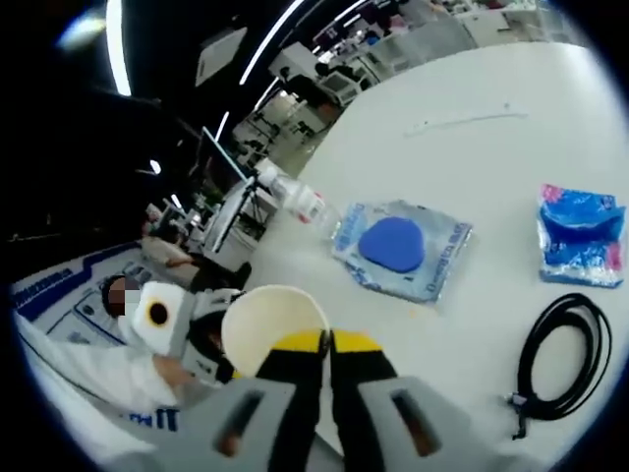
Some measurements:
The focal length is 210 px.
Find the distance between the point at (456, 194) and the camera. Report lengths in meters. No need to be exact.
about 0.24 m
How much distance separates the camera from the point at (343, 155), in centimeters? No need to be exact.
about 58 cm
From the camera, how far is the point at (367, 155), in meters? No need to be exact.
about 0.47 m
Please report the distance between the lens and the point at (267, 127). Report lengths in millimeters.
about 4855 mm
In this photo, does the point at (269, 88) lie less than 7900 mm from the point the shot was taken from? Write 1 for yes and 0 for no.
1
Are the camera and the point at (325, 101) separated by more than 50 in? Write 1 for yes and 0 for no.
1
